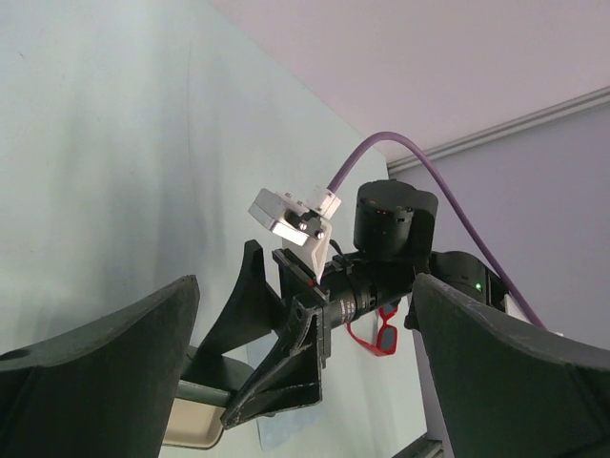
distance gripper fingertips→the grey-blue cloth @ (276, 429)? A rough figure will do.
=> 0.38 meters
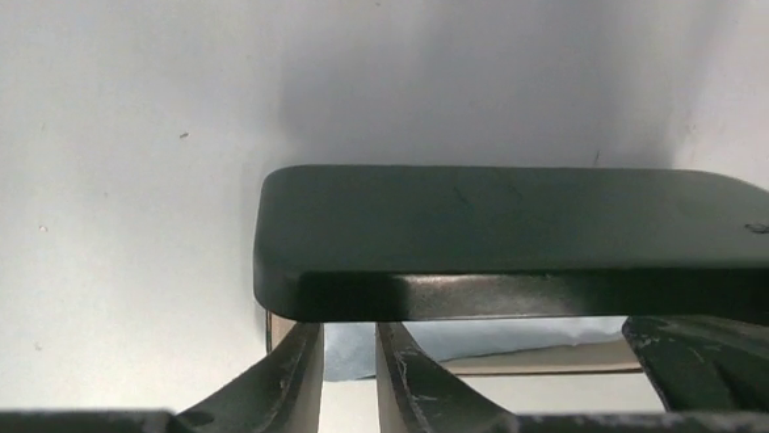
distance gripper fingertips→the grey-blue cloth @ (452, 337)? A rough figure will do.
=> 0.07 meters
